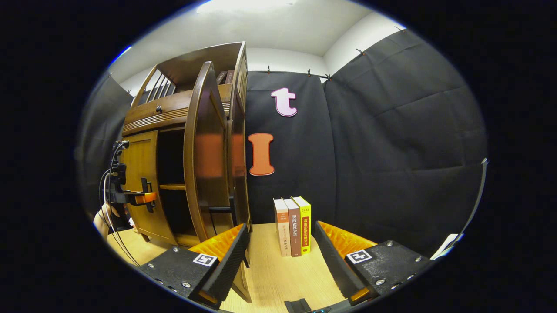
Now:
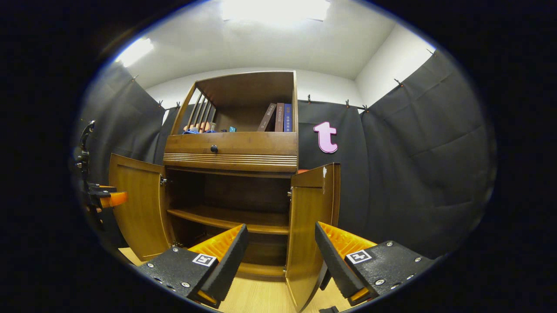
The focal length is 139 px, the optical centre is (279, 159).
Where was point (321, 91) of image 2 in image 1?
[286, 66]
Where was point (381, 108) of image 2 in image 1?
[343, 75]
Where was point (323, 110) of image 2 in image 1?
[282, 79]
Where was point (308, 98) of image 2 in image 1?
[267, 69]
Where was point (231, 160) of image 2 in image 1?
[172, 116]
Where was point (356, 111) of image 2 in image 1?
[318, 79]
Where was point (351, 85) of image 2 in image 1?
[319, 60]
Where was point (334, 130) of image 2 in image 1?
[293, 95]
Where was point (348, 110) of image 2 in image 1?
[309, 78]
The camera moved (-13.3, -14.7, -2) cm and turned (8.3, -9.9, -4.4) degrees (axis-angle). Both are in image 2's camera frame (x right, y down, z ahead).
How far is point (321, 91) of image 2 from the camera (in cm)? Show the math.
Match in image 1: (286, 66)
Lens distortion: too large to triangulate
Depth by eye ≈ 197.9 cm
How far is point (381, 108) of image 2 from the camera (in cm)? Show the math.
Match in image 1: (343, 75)
Lens distortion: too large to triangulate
Depth by eye ≈ 92.5 cm
